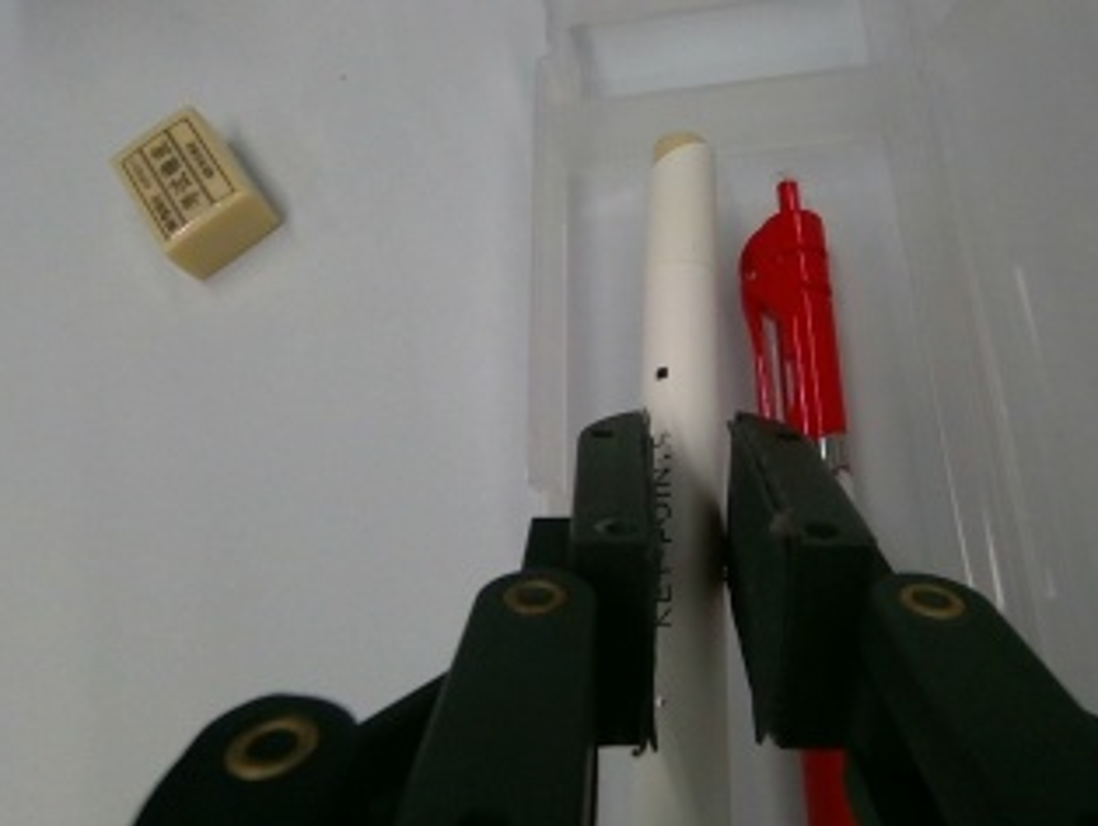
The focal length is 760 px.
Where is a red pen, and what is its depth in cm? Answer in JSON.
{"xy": [788, 306], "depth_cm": 13.4}
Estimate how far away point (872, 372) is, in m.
0.14
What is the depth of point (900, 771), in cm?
6.2
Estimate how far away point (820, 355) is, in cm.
12.9
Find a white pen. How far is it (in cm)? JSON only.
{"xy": [680, 299], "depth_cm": 9.9}
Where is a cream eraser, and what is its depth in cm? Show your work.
Location: (197, 190)
Opposite edges: (149, 134), (239, 254)
Apparent size = sqrt((239 - 149)^2 + (254 - 134)^2) = 150 px
Actual size: about 3.4 cm
Depth = focal length * actual size / apparent size = 760 * 3.4 / 150 = 17.2 cm
